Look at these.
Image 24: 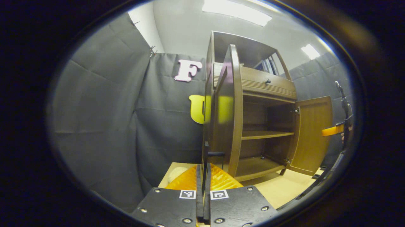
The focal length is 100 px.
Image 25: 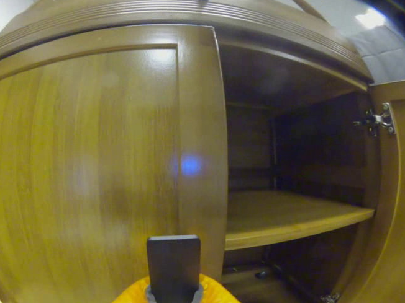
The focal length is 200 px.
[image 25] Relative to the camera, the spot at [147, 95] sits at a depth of 6.1 inches.
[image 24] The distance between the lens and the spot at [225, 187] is 2.7 inches.
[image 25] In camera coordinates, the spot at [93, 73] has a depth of 5.7 inches.
